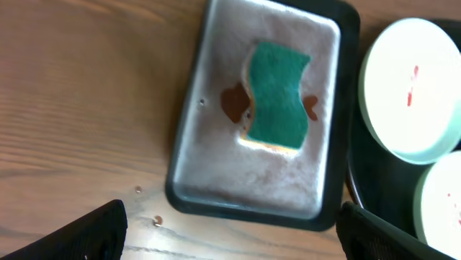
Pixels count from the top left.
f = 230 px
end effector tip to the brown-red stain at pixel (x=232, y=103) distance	7.4in
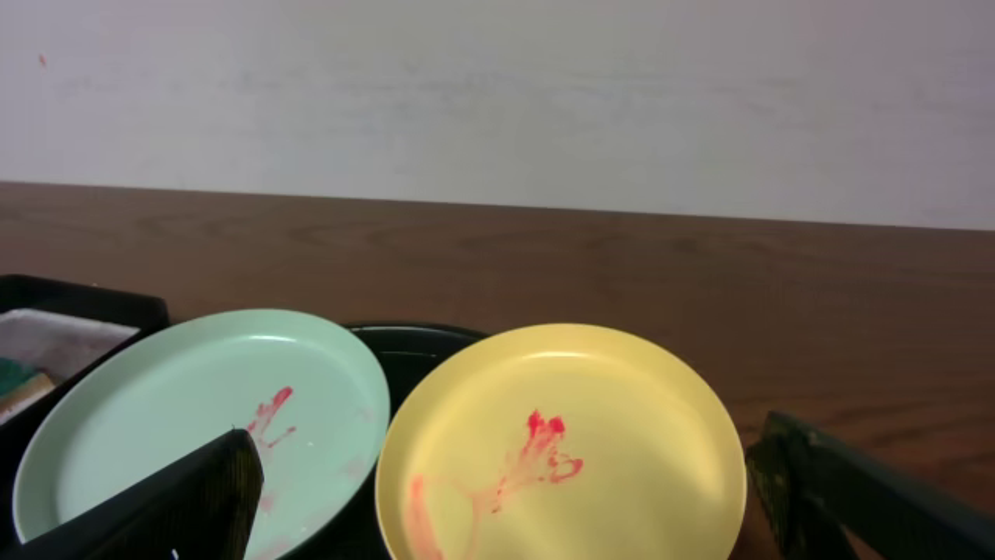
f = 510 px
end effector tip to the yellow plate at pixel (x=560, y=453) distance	7.9in
